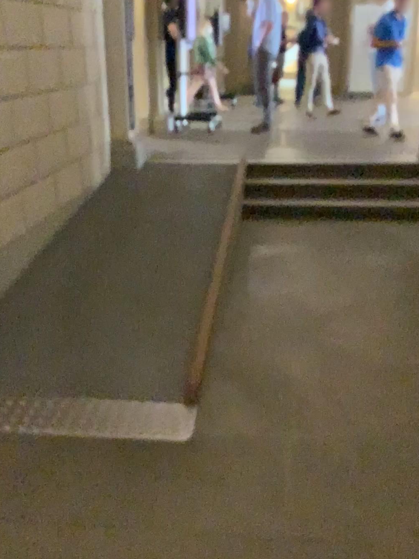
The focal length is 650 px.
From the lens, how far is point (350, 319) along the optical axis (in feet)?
12.3

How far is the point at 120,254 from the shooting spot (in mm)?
4350

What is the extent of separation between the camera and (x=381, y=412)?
2.81m

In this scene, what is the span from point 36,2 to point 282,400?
3.16m

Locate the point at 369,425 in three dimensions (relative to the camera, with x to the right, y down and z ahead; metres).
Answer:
(0.67, 0.61, 2.71)

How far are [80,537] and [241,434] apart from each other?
2.68 feet

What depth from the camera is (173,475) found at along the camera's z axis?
93.9 inches

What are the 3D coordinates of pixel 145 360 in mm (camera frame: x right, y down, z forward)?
(-313, 393, 3143)

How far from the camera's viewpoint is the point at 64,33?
16.2 ft

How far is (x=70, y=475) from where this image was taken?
2.38 metres

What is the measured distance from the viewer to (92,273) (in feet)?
13.4

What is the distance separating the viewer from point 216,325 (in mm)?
3640

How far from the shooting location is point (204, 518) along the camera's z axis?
215 centimetres

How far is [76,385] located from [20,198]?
1661mm

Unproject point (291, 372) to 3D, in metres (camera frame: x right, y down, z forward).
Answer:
(0.40, 0.45, 3.14)
